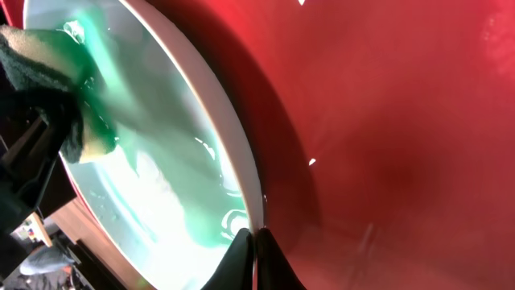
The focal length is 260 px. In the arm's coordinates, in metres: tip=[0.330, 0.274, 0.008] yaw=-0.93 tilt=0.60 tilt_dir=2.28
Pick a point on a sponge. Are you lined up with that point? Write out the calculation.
Sponge: at (40, 65)
Where the gripper would land if it went straight down: (277, 214)
Error right in the picture ≈ -0.132 m
Error up in the picture ≈ 0.049 m
Picture right, in the arm's axes = (cos(yaw), sin(yaw)) = (cos(-0.93), sin(-0.93)) = (0.598, -0.802)
Picture up, in the arm's axes = (-sin(yaw), cos(yaw)) = (0.802, 0.598)
Move = error right · picture right + error up · picture up = -0.132 · (0.598, -0.802) + 0.049 · (0.802, 0.598) = (-0.040, 0.135) m
New position = tip + move = (0.330, 0.274) + (-0.040, 0.135) = (0.290, 0.409) m
Length of the move = √((-0.040)² + 0.135²) = 0.141 m
Lined up (within 0.02 m)? 0.141 ≥ 0.02, so no
